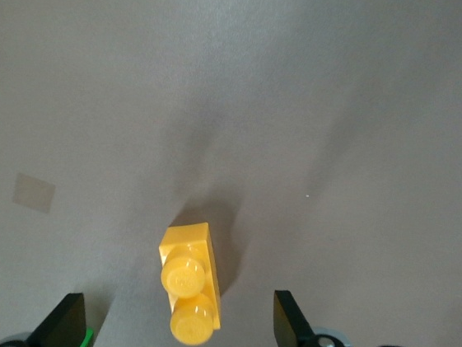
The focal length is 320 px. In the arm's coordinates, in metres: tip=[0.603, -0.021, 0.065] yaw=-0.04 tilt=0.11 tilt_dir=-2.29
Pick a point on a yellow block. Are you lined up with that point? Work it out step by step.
Yellow block: at (188, 276)
Where the gripper would land: (186, 277)
Gap right in the picture ≈ 0.002 m
Gap up in the picture ≈ 0.000 m
Picture right, in the arm's axes = (cos(yaw), sin(yaw)) = (cos(-0.04), sin(-0.04)) = (0.999, -0.040)
Picture up, in the arm's axes = (-sin(yaw), cos(yaw)) = (0.040, 0.999)
Move = gap right · picture right + gap up · picture up = 0.002 · (0.999, -0.040) + 0.000 · (0.040, 0.999) = (0.002, 0.000) m
New position = tip + move = (0.603, -0.021) + (0.002, 0.000) = (0.605, -0.021) m
Length of the move = √(0.002² + 0.000²) = 0.002 m
Lined up (within 0.02 m)? 0.002 < 0.02, so yes
